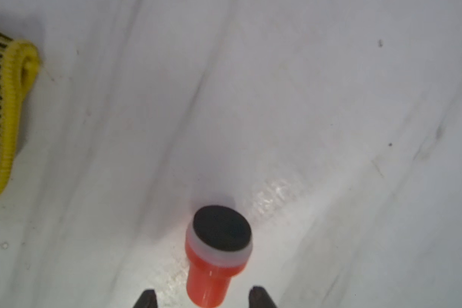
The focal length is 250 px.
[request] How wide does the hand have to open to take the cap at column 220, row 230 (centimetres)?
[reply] It measures about 2.3 cm.
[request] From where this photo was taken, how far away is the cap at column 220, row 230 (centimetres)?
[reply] The depth is 10.1 cm.
